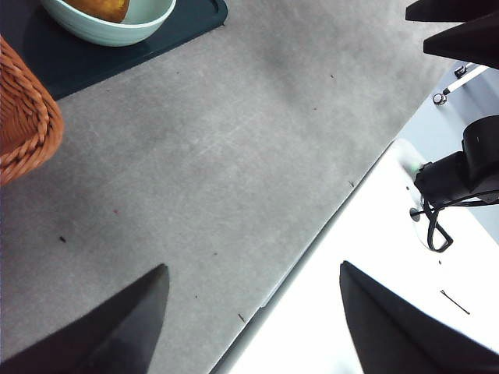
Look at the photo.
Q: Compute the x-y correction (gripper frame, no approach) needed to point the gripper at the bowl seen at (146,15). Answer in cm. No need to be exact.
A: left by 11, then up by 11
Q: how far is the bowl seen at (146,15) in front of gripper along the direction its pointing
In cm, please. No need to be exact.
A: 28
